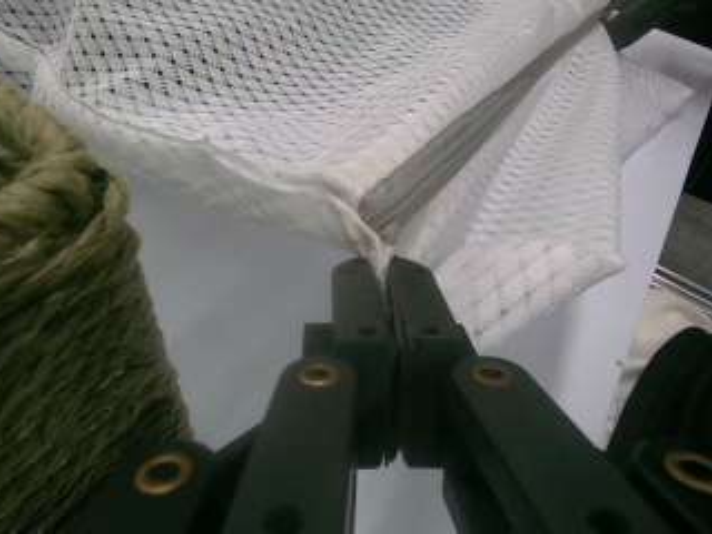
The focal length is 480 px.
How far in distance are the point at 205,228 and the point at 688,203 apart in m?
1.50

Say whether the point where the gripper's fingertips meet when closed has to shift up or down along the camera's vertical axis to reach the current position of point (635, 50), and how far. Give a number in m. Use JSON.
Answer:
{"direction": "up", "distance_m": 0.192}

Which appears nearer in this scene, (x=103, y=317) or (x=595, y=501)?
(x=595, y=501)

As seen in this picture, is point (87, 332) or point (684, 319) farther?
point (684, 319)

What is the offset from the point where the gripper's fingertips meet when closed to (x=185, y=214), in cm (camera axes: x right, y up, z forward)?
(-8.3, 3.2, 10.8)

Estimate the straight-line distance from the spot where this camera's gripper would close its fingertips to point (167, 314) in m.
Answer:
0.11

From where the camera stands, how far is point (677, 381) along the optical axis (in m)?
0.30

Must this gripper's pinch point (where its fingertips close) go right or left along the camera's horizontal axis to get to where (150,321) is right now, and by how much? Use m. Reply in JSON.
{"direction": "left", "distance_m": 0.042}

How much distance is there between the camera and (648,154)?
0.32m

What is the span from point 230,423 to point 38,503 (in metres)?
0.08

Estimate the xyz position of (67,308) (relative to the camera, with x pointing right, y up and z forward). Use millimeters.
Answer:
(-41, -6, 66)

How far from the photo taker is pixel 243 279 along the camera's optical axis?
8.09 inches

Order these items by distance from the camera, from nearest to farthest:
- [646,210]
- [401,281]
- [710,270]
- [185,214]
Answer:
[401,281]
[185,214]
[646,210]
[710,270]

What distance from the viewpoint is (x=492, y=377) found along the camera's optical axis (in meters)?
0.07

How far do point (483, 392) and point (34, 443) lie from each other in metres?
0.07

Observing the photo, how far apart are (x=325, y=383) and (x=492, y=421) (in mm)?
23

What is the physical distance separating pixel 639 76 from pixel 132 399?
410mm

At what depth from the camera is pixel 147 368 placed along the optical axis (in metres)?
0.10

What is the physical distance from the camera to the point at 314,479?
0.171 feet

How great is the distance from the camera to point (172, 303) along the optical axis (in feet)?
0.63

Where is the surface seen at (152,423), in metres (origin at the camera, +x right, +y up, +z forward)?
(-0.048, -0.037, 0.112)

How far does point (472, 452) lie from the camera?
65mm

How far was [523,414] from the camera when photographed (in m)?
0.06

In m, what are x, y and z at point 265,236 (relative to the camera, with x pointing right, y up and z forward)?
(-0.042, 0.014, 0.222)

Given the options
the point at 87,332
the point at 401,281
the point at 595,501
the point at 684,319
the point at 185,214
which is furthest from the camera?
the point at 684,319

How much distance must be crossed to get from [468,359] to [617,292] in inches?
7.77

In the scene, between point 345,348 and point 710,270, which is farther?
point 710,270
